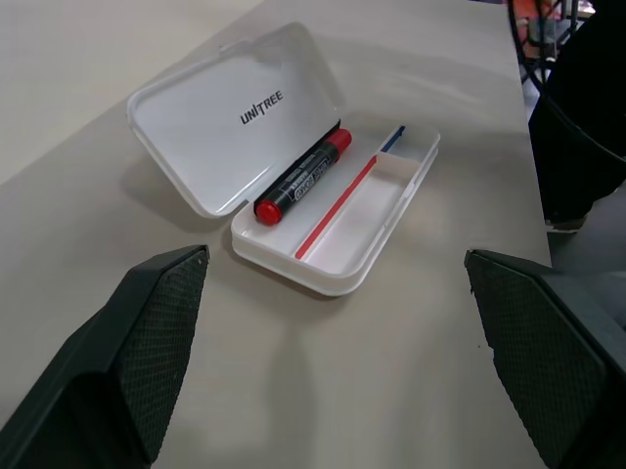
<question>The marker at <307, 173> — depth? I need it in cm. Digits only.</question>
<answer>26.6</answer>
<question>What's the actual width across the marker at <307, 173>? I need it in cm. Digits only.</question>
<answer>1.6</answer>
